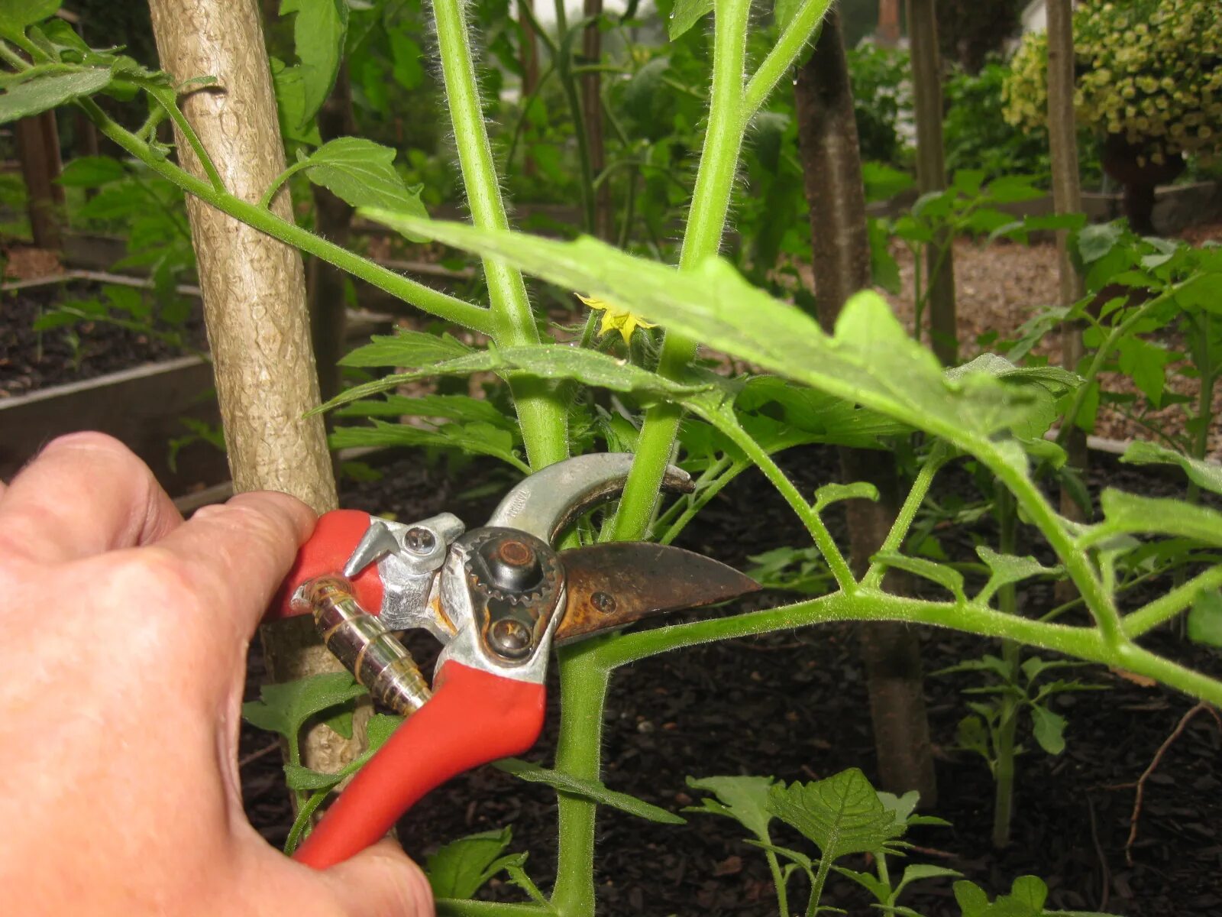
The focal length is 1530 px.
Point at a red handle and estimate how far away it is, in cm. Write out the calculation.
Pixel: (428, 756)
Endpoints: (299, 861), (531, 682)
Size in the image = √((531 − 299)² + (861 − 682)²) = 293 px
Actual size ≈ 8.8 cm
Distance = focal length × actual size ÷ size in the image = 1530 × 8.8 ÷ 293 = 46.0 cm
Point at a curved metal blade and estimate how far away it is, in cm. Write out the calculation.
Pixel: (571, 492)
Endpoints: (488, 521), (686, 472)
Size in the image = √((686 − 488)² + (521 − 472)²) = 204 px
Actual size ≈ 6.7 cm
Distance = focal length × actual size ÷ size in the image = 1530 × 6.7 ÷ 204 = 50.2 cm
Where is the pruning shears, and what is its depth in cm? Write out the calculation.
Pixel: (474, 626)
Endpoints: (299, 850), (687, 476)
Size in the image = √((687 − 299)² + (850 − 476)²) = 539 px
Actual size ≈ 17.1 cm
Distance = focal length × actual size ÷ size in the image = 1530 × 17.1 ÷ 539 = 48.5 cm
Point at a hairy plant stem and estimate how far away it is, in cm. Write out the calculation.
Pixel: (293, 231)
Endpoints: (77, 103), (488, 330)
Size in the image = √((488 − 77)² + (330 − 103)²) = 470 px
Actual size ≈ 15.2 cm
Distance = focal length × actual size ÷ size in the image = 1530 × 15.2 ÷ 470 = 49.5 cm
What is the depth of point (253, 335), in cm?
52.4
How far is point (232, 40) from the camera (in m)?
0.512
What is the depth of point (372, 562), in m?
0.503
